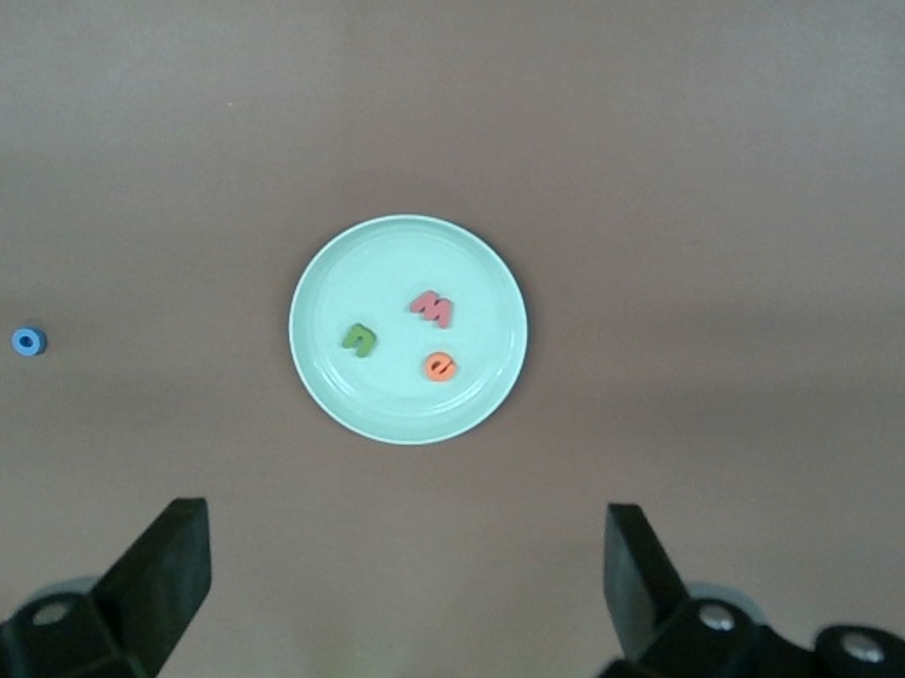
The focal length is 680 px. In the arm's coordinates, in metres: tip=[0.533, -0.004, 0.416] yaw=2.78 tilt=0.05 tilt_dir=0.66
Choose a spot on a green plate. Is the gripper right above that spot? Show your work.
Green plate: at (314, 356)
Spot straight below the gripper: (453, 266)
Offset right in the image: about -0.119 m
Offset up in the image: about -0.077 m
Image right, in the arm's axes = (cos(yaw), sin(yaw)) = (cos(2.78), sin(2.78)) = (-0.935, 0.354)
Image up, in the arm's axes = (-sin(yaw), cos(yaw)) = (-0.354, -0.935)
Move = offset right * image right + offset up * image up = -0.119 * (-0.935, 0.354) + (-0.077) * (-0.354, -0.935) = (0.139, 0.030) m
Target = tip + move = (0.533, -0.004) + (0.139, 0.030) = (0.672, 0.026) m
Length of the move = sqrt(0.139^2 + 0.030^2) = 0.142 m
Lined up (within 0.02 m)? 0.142 >= 0.02, so no
